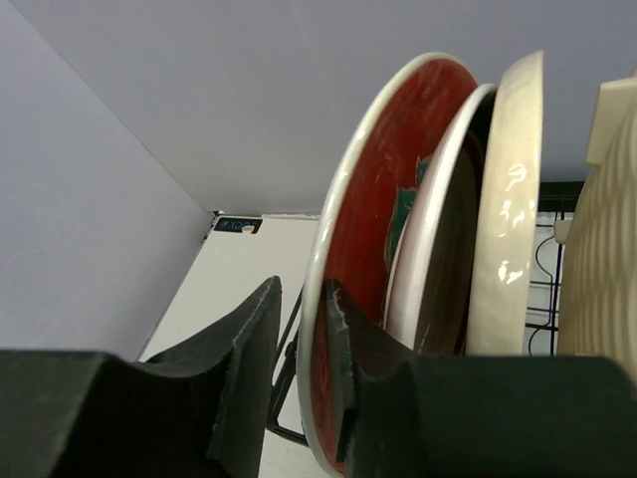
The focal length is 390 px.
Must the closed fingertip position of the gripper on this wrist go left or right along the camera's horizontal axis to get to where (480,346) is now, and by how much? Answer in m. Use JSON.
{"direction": "right", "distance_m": 0.053}

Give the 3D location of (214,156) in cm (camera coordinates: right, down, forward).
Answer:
(-18.1, -15.3, 67.5)

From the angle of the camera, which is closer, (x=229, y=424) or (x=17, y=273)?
(x=229, y=424)

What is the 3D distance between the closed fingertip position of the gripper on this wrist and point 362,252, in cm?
2.7

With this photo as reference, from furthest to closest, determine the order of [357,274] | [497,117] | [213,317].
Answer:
[213,317]
[357,274]
[497,117]

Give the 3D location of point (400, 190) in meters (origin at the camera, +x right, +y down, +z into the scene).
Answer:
(0.034, -0.023, 0.165)

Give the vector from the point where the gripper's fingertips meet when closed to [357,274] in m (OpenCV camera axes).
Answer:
(0.021, -0.005, 0.003)

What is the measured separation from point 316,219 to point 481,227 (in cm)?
58.7

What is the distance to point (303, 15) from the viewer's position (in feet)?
1.385

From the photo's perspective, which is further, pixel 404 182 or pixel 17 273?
pixel 17 273

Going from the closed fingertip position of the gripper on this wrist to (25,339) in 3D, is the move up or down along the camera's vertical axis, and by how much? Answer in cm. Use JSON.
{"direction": "down", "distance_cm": 12.0}

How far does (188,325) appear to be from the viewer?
667 millimetres

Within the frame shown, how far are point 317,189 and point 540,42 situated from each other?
1.262ft

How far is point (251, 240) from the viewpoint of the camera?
72.7 cm

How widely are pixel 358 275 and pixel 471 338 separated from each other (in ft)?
0.167

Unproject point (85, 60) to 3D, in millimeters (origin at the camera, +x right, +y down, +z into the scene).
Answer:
(-343, -271, 565)

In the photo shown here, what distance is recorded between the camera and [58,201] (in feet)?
1.912

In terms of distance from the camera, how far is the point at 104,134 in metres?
0.636

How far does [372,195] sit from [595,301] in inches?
3.49

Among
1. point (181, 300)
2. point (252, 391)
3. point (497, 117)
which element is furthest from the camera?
point (181, 300)

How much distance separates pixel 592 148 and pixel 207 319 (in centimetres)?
60.6

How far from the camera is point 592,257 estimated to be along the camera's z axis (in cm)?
14.9

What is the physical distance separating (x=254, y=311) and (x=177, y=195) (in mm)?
727

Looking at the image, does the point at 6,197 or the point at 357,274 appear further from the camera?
the point at 6,197

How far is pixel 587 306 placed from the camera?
0.145 m

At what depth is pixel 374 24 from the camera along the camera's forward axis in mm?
407

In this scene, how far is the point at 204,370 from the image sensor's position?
6.2 cm
